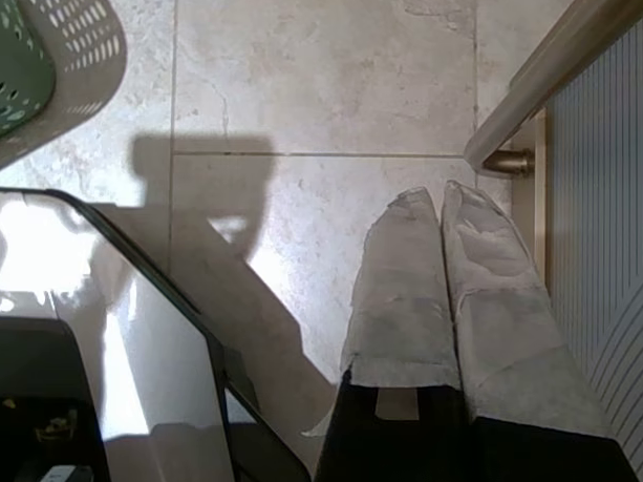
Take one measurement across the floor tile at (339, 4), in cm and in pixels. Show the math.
Real size ≈ 32.3 cm
Opposite edges: (178, 4), (472, 4)
Size in pixels = 472 − 178 = 294 px
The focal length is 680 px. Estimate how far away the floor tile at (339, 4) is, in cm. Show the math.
Depth = focal length × real size ÷ size in pixels = 680 × 32.3 ÷ 294 = 74.7 cm
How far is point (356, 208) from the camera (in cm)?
72.8
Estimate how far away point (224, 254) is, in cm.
72.0
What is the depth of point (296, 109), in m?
0.732
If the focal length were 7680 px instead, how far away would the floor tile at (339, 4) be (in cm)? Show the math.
Depth = focal length × real size ÷ size in pixels = 7680 × 32.3 ÷ 294 = 843.8 cm
